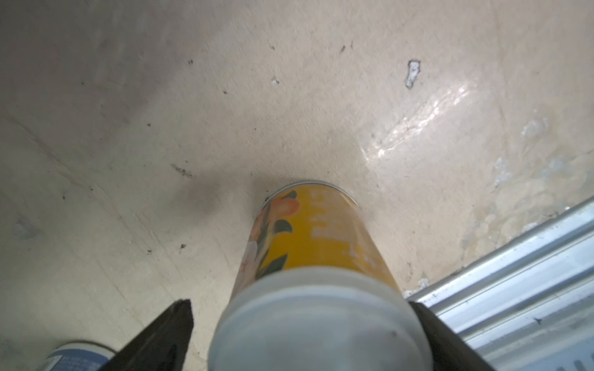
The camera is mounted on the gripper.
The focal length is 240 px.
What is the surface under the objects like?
It is a flat, slightly shiny beige surface with scuffs, scratches and dark specks.
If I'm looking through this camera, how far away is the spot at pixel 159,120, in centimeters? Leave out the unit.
11.4
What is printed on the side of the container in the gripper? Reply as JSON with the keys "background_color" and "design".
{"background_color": "yellow", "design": "orange fruit and dark green leaves"}
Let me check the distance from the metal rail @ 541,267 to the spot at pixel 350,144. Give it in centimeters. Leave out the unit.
13.4
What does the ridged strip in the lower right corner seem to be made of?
It seems to be made of silvery metal.
